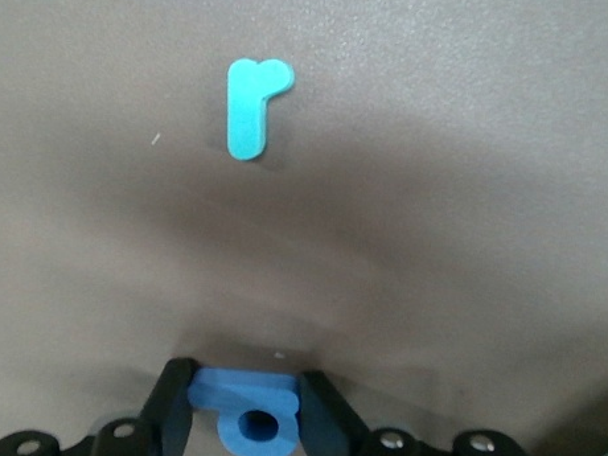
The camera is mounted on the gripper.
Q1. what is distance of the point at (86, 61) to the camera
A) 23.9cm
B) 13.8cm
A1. B)

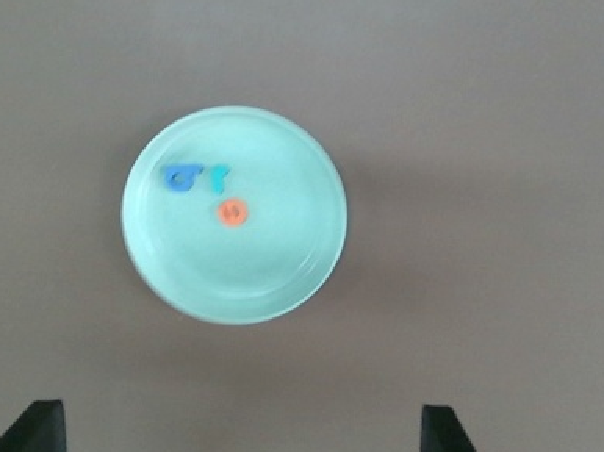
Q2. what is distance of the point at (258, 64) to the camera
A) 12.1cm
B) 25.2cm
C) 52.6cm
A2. C)

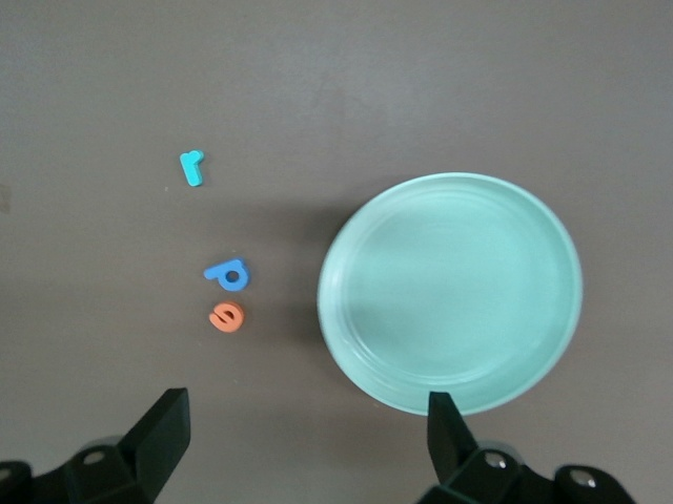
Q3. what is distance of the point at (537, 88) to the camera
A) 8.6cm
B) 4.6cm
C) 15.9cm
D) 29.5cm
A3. D)

